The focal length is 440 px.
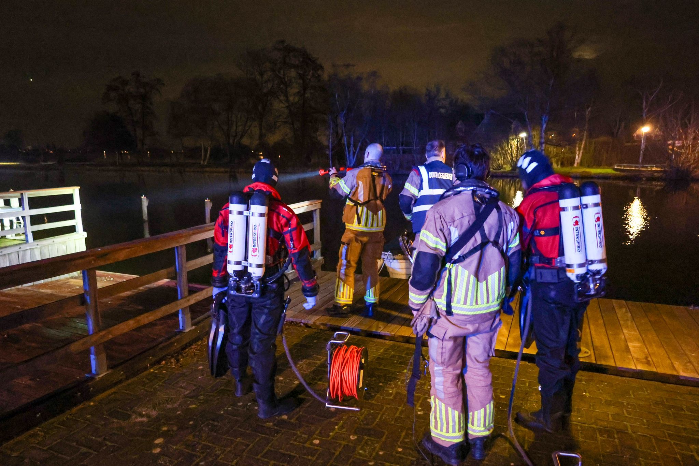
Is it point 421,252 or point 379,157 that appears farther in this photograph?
point 379,157

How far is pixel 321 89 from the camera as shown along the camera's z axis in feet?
154

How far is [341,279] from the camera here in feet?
18.2

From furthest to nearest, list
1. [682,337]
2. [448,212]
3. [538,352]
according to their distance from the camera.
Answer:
[682,337] > [538,352] > [448,212]

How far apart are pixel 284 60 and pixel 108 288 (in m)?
48.0

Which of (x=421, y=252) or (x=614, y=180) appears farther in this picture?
(x=614, y=180)

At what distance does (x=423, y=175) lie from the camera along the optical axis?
475 cm

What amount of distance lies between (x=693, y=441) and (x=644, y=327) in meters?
2.38

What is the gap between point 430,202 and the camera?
4.74 m

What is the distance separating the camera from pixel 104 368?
3.88 metres

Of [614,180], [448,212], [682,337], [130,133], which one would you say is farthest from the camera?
[130,133]

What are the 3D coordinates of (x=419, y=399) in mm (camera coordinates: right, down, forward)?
(606, 1440, 3773)

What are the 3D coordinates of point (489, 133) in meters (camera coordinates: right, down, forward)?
(13.87, -9.88, 43.25)

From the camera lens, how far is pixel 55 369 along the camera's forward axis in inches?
171

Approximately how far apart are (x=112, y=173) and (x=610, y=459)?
254 ft

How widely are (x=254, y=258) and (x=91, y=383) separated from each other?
76.5 inches

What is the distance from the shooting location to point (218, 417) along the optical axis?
3.46 m

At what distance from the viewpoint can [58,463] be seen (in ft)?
9.57

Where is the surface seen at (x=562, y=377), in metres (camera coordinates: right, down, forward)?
(1.60, 1.09, 3.29)

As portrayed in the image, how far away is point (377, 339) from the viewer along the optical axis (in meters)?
5.08

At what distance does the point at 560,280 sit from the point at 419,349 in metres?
1.14

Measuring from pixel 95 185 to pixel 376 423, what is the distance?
181ft

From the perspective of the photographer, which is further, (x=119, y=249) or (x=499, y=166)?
(x=499, y=166)
